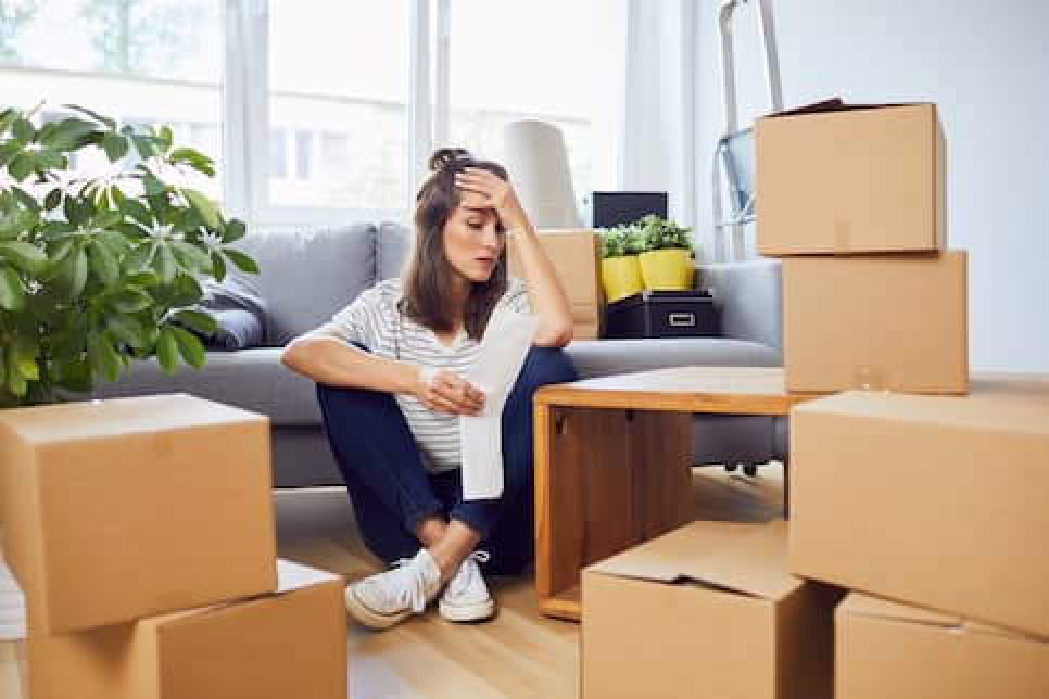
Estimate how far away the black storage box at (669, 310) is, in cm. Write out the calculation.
Edge pixels: (603, 316), (720, 313)
Actual size ≈ 29.8 cm
Size in pixels = √((720 - 603)² + (316 - 313)²) = 117 px
Focal length ≈ 970 px
Distance = focal length · actual size / size in pixels = 970 · 29.8 / 117 = 247.1 cm
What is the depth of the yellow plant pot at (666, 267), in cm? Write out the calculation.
Edge pixels: (640, 269), (695, 269)
Actual size ≈ 14.8 cm
Size in pixels = 695 - 640 = 55 px
Distance = focal length · actual size / size in pixels = 970 · 14.8 / 55 = 261.0 cm
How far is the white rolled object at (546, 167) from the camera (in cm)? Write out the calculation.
Edge pixels: (528, 119), (547, 229)
Actual size ≈ 36.4 cm
Size in pixels = √((547 - 528)² + (229 - 119)²) = 112 px
Distance = focal length · actual size / size in pixels = 970 · 36.4 / 112 = 315.2 cm
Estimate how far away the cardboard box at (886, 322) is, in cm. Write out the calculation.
Edge pixels: (784, 322), (968, 322)
Actual size ≈ 25.7 cm
Size in pixels = 968 - 784 = 184 px
Distance = focal length · actual size / size in pixels = 970 · 25.7 / 184 = 135.5 cm
